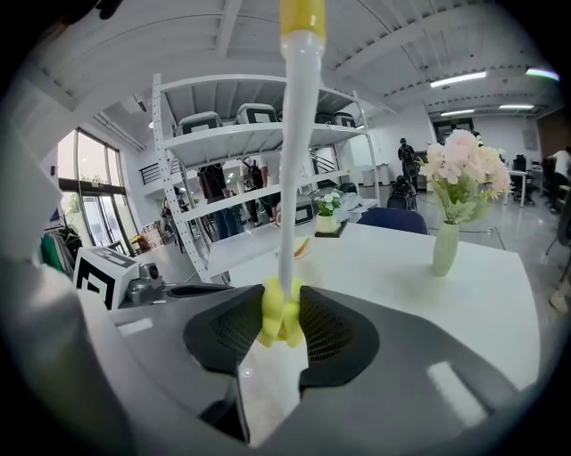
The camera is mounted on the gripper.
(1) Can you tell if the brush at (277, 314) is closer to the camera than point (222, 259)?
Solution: yes
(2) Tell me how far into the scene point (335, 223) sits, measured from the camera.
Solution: about 56.2 cm
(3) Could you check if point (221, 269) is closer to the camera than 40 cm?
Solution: no
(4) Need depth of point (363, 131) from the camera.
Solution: about 122.8 cm
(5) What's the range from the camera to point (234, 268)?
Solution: about 50.8 cm
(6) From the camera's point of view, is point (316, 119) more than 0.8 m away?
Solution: yes
